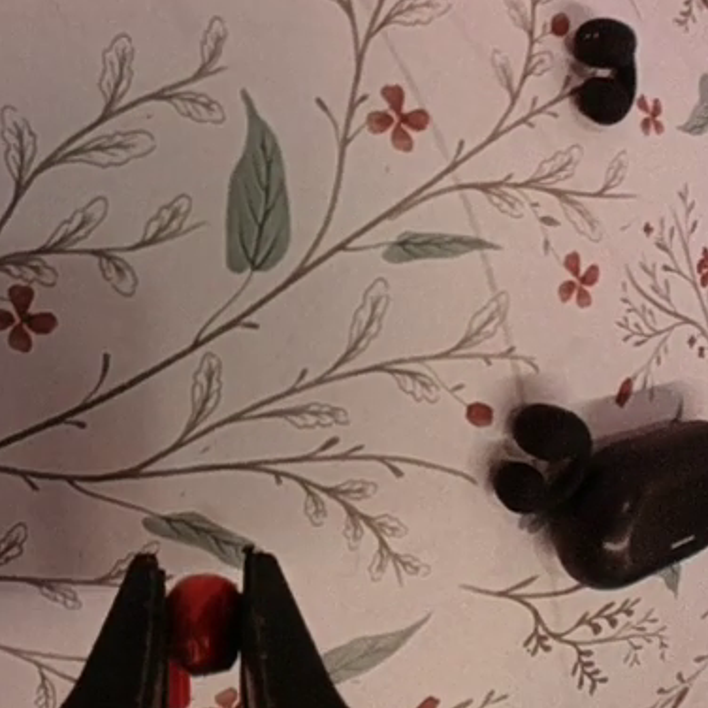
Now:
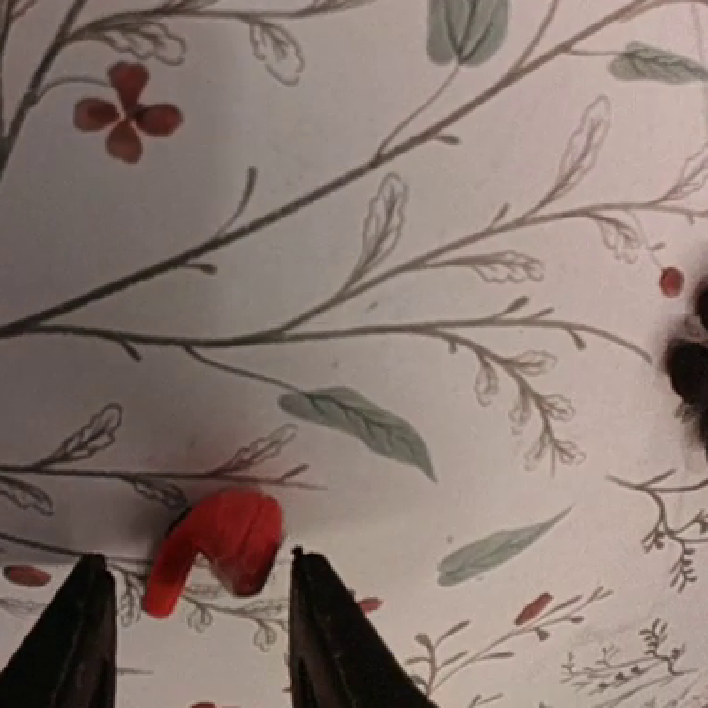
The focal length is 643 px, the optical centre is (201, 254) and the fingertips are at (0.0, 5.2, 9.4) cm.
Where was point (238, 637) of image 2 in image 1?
out of view
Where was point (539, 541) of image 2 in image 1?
[405, 646]
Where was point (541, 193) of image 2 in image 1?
[334, 357]
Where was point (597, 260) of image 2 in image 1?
[398, 404]
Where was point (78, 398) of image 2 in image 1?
out of view
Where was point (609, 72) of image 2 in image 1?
[383, 259]
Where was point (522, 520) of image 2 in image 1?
[381, 627]
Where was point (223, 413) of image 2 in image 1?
[101, 531]
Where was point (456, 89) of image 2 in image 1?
[252, 288]
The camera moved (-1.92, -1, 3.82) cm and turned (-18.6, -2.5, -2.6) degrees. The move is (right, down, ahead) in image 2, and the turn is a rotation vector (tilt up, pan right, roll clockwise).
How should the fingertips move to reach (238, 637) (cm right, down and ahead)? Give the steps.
Same point in image 1: out of view, so can't triangulate
Estimated depth ~ 11.2 cm
Right of the camera ~ 0.7 cm
Down from the camera ~ 7.6 cm
From the fingertips = (right, down, depth) - fingertips = (0.7, 7.6, 11.2) - (0.0, 5.2, 9.4) = (0.7, 2.4, 1.8) cm
Is that point where the fingertips would close? no
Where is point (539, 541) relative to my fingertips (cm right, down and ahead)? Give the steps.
Same point in image 1: (405, 646)
Lens distortion: too large to triangulate
Estimated depth ~ 11.5 cm
Right of the camera ~ 7.2 cm
Down from the camera ~ 6.1 cm
From the fingertips = (right, down, depth) - fingertips = (7.2, 6.1, 11.5) - (0.0, 5.2, 9.4) = (7.2, 0.9, 2.1) cm
Is that point where the fingertips would close? no
